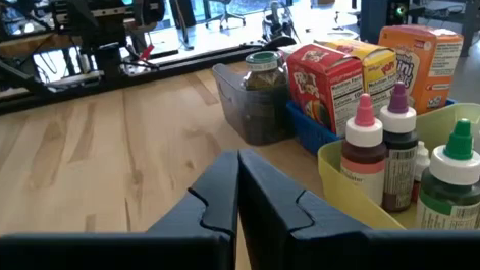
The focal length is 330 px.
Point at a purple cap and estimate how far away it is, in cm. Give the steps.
Position in the image: (397, 107)
Edges: (396, 113), (404, 86)
Size in the image = √((404 − 396)² + (113 − 86)²) = 28 px
Real size ≈ 2.3 cm
Distance = focal length × real size ÷ size in the image = 330 × 2.3 ÷ 28 = 27.1 cm
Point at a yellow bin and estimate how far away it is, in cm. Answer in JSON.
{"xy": [435, 122], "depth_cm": 32.9}
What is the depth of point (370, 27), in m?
3.288
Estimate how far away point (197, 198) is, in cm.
7.1
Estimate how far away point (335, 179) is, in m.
0.269
